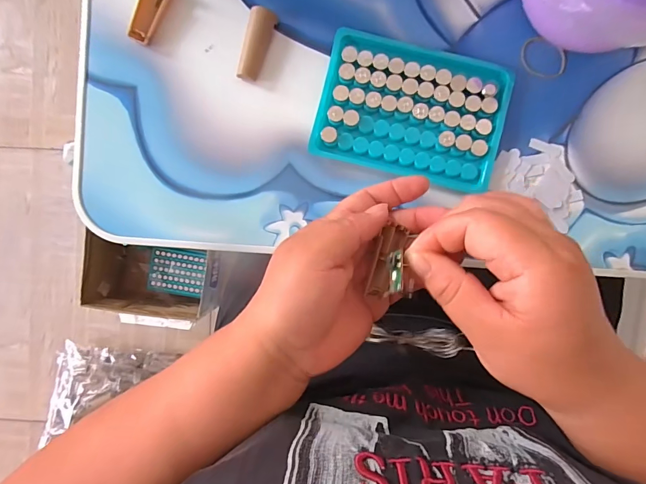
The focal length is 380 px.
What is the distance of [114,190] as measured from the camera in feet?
0.947

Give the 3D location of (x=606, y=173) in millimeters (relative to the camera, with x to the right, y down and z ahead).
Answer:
(208, -51, 278)

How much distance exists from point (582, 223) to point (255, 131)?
24.9 cm

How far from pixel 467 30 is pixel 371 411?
273 millimetres

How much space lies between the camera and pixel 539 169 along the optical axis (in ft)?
0.910

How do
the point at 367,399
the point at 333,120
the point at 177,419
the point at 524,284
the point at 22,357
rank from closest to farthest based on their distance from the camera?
the point at 524,284 < the point at 177,419 < the point at 367,399 < the point at 333,120 < the point at 22,357

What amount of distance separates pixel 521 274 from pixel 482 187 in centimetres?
12.2

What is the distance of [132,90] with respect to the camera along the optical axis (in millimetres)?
290

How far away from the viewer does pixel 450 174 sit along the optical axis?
278mm

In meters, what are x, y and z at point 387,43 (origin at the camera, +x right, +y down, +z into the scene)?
(0.047, -0.145, 0.277)

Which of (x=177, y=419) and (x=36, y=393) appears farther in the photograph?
(x=36, y=393)

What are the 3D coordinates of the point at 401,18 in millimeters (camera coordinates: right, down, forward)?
(58, -166, 281)

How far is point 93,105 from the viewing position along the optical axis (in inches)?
11.33

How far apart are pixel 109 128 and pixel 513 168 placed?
0.302 metres

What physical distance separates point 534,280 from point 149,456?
208 millimetres

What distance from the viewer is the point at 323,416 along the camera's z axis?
221mm

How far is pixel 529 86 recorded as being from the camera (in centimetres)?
27.7

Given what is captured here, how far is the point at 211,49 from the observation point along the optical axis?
0.287 meters

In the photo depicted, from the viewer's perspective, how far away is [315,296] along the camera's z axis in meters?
0.194

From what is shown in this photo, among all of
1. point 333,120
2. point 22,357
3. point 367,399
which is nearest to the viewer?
point 367,399

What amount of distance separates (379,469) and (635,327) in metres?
0.419

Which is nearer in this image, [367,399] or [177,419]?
[177,419]
